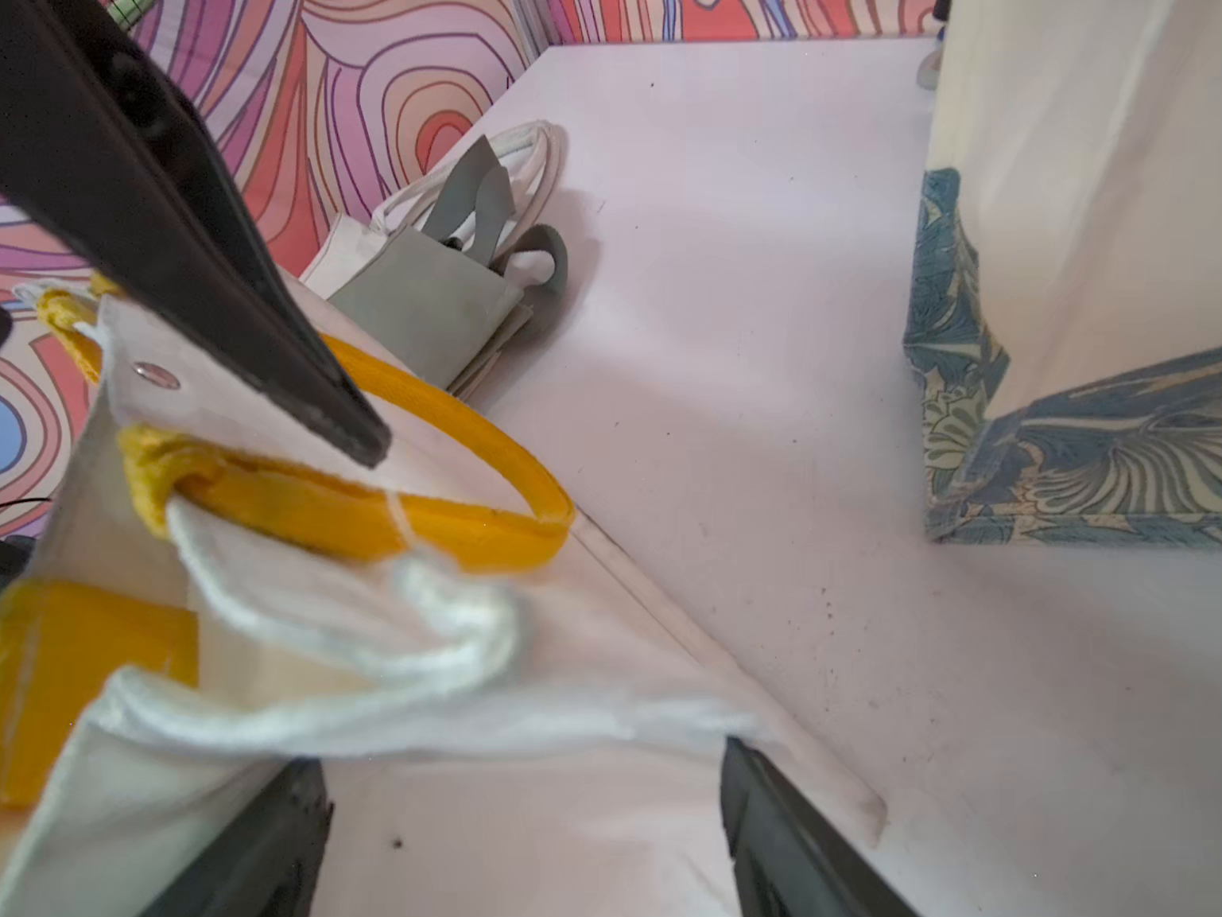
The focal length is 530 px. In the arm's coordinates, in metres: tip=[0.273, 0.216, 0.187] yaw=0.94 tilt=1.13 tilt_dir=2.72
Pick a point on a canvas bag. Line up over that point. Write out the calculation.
Canvas bag: at (1112, 343)
Where the gripper would land: (698, 845)
Gap right in the image ≈ 0.145 m
Gap up in the image ≈ 0.098 m
Image right, in the arm's axes = (cos(yaw), sin(yaw)) = (cos(0.94), sin(0.94)) = (0.590, 0.808)
Image up, in the arm's axes = (-sin(yaw), cos(yaw)) = (-0.808, 0.590)
Move = gap right × image right + gap up × image up = 0.145 × (0.590, 0.808) + 0.098 × (-0.808, 0.590) = (0.006, 0.175) m
Goal = tip + move = (0.273, 0.216) + (0.006, 0.175) = (0.279, 0.391) m
Distance to move = √(0.006² + 0.175²) = 0.175 m
Already lined up (within 0.02 m)? 0.175 ≥ 0.02, so no
